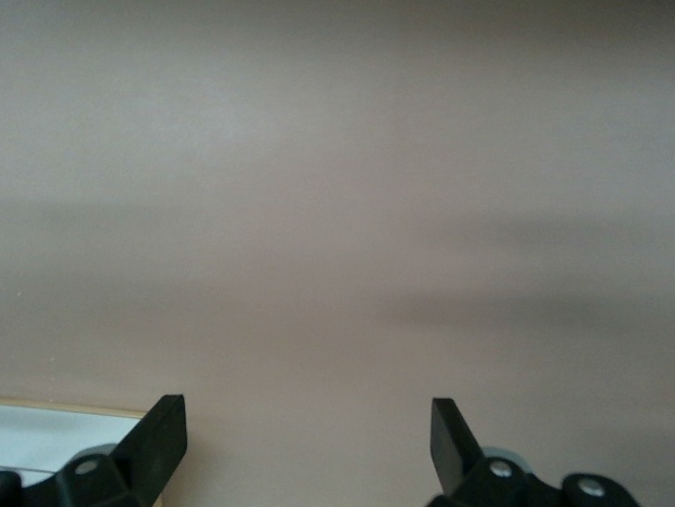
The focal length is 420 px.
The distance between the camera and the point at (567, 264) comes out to 17.7 inches.
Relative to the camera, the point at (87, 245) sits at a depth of 19.5 inches.
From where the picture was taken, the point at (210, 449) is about 21.2 inches away.
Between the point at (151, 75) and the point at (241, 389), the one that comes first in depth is the point at (151, 75).
